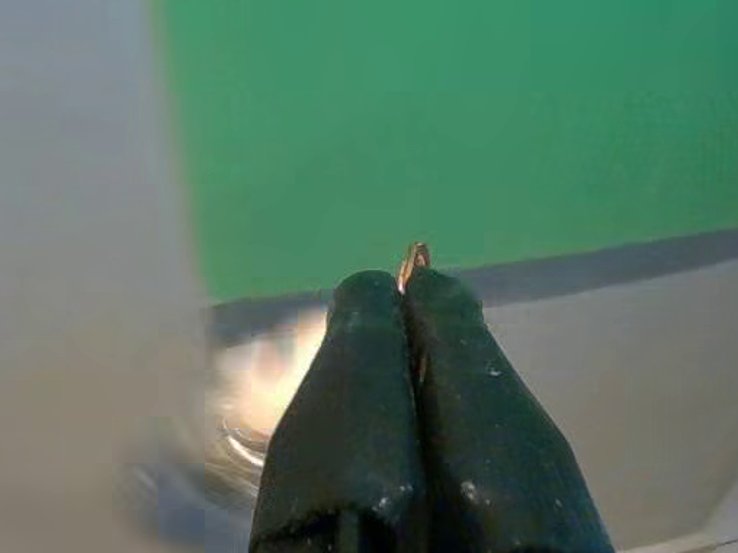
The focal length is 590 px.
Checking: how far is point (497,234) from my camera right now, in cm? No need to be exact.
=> ~37 cm
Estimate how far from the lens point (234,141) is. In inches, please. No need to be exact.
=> ~11 in
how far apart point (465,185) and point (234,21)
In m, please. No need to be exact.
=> ~0.15 m
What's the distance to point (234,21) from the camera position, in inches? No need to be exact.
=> ~10 in
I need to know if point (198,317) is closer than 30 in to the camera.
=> Yes
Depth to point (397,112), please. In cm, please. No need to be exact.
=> ~30 cm
